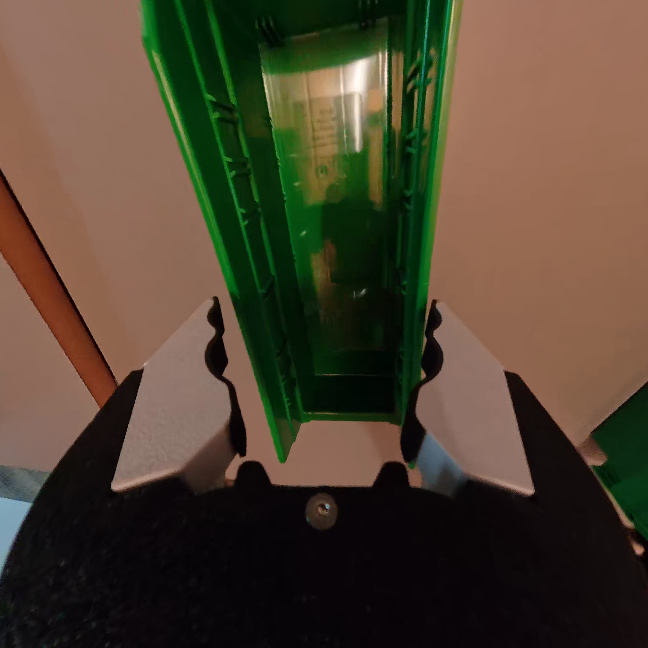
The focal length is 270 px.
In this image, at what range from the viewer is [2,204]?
229 millimetres

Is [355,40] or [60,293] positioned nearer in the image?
[355,40]

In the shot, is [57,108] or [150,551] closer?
[150,551]

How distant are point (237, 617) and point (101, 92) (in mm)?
286

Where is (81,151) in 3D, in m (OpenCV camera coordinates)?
(-0.186, -0.132, 0.208)

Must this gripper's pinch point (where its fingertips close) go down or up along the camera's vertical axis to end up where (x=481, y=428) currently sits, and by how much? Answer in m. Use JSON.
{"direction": "down", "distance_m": 0.041}

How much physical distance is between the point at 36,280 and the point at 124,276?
82 millimetres

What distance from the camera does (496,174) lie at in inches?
7.30

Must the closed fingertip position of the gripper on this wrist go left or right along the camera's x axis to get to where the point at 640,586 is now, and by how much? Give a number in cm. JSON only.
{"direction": "right", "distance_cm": 5.2}

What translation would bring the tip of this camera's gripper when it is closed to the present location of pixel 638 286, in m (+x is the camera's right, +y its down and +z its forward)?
(0.246, -0.015, 0.060)

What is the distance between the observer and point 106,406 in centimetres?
7.4

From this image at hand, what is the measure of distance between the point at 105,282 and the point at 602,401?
508 millimetres

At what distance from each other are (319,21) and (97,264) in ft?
0.862

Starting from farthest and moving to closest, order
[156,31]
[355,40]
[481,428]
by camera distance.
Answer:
[355,40]
[156,31]
[481,428]

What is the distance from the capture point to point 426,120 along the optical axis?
0.109 metres

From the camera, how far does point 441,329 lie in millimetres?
106

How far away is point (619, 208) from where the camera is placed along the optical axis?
0.188 meters

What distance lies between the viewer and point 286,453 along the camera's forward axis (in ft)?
0.700

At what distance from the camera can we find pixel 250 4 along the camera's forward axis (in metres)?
0.131

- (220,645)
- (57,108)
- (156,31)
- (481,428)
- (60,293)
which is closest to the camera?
(220,645)

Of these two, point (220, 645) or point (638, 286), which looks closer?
point (220, 645)

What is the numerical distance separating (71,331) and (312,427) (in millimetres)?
290

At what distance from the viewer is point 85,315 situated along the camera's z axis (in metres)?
0.293

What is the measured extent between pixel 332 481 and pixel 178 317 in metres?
0.317

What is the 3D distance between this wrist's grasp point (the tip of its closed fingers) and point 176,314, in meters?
0.197

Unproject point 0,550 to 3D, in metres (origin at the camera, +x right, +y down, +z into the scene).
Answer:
(-2.720, 1.904, 2.288)

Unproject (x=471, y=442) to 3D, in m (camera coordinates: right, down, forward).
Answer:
(0.036, 0.029, 0.066)
